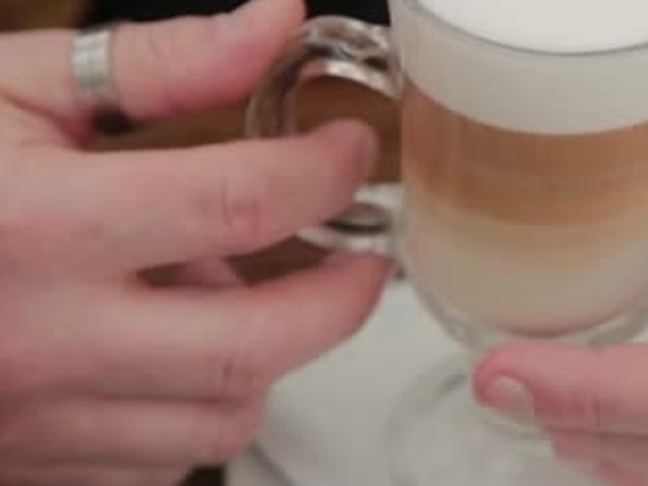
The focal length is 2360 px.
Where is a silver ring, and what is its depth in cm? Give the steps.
Pixel: (98, 79)
Edges: (87, 29), (110, 133)
Size in the image = √((110 - 87)² + (133 - 29)²) = 107 px
Actual size ≈ 2.2 cm
Depth = focal length · actual size / size in the image = 2360 · 2.2 / 107 = 48.5 cm
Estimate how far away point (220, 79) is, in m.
0.49
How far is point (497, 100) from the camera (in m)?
0.46
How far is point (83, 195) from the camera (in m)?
0.47
